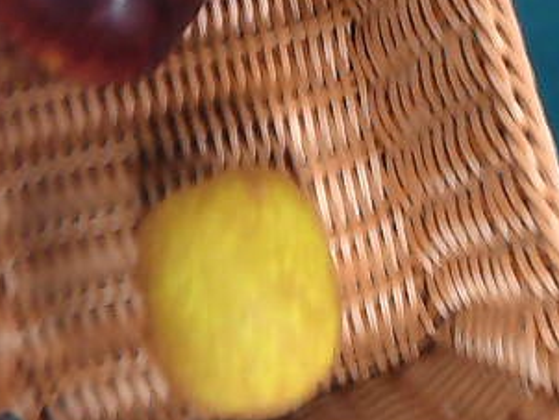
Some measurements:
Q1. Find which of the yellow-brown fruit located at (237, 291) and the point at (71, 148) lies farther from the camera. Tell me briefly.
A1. Looks like the point at (71, 148).

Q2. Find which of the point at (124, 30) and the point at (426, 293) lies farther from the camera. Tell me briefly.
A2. Looks like the point at (426, 293).

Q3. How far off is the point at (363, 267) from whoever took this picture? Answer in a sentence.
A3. It's roughly 27.5 cm from the lens.

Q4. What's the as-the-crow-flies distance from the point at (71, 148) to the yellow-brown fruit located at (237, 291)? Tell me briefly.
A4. roughly 8.2 cm

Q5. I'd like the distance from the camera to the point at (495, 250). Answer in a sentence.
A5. I'd estimate 24.5 cm.

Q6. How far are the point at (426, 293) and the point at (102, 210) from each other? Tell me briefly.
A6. Approximately 10.9 cm.

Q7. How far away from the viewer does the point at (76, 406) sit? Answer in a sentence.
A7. It's about 26.2 cm away.

